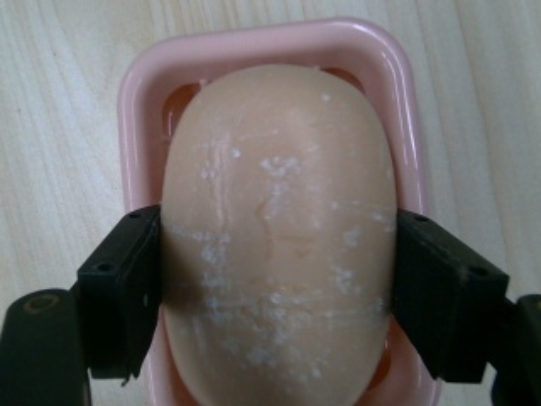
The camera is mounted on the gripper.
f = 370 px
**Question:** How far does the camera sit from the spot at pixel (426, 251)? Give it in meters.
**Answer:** 0.074 m.

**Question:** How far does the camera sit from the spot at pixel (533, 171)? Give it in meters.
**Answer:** 0.139 m.

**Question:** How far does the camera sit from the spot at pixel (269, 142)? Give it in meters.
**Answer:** 0.070 m.

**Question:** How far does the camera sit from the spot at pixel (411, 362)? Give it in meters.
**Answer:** 0.105 m.

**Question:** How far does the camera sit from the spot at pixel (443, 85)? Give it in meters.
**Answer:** 0.136 m.

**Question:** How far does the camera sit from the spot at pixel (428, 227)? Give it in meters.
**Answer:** 0.082 m.

